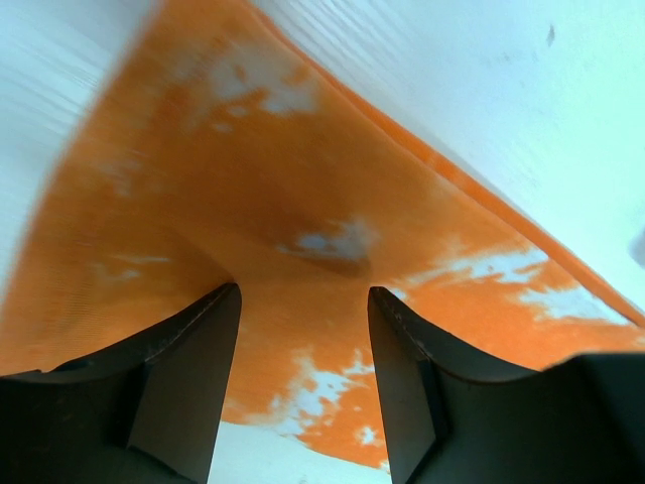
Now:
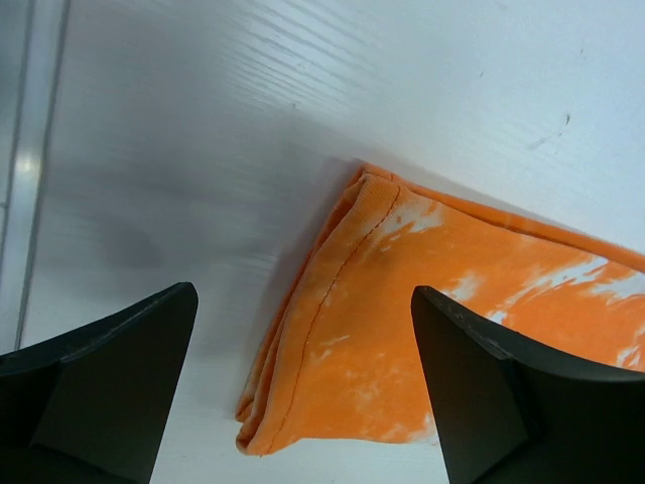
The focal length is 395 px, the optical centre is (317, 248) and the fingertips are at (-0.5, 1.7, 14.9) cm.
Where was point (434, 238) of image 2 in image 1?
[303, 135]
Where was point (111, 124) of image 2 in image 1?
out of view
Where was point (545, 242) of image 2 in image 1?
[471, 201]
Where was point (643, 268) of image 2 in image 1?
[587, 284]
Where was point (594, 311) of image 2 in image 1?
[517, 324]
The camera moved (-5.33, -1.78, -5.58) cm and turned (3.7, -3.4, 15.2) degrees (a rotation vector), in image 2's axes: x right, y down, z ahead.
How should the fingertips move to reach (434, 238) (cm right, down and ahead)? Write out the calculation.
Match in image 1: (303, 135)
Lens distortion: small
Corrected for the turn = (303, 135) rotated by (-3.7, 3.4, -15.2) degrees = (301, 166)
Disparity in x = 301 - 434 = -133 px
Pixels from centre = 301 - 317 = -16 px
Depth = (focal length * move right - pixels from centre * move ahead) / disparity = (395 * (-5.33) - (-16) * (-5.58)) / (-133) = (-2105.35 - 89.28) / (-133) = -2194.63 / (-133) = 16.5 cm
Right of the camera = (x - centre x) * depth / focal length = (434 - 317) * 16.5 / 395 = 4.9 cm
Down from the camera = (y - centre y) * depth / focal length = (238 - 248) * 16.5 / 395 = -0.4 cm
From the fingertips = (right, down, depth) - fingertips = (4.9, -0.4, 16.5) - (-0.5, 1.7, 14.9) = (5.4, -2.1, 1.6) cm
Between the fingers? no
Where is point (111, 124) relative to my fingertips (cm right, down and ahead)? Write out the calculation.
Match in image 1: out of view, so can't triangulate
Estimated depth ≈ 13.2 cm
Right of the camera = (x - centre x) * depth / focal length = (111 - 317) * 13.2 / 395 = -6.9 cm
Down from the camera = (y - centre y) * depth / focal length = (124 - 248) * 13.2 / 395 = -4.1 cm
From the fingertips = (right, down, depth) - fingertips = (-6.9, -4.1, 13.2) - (-0.5, 1.7, 14.9) = (-6.4, -5.8, -1.7) cm
Between the fingers? no
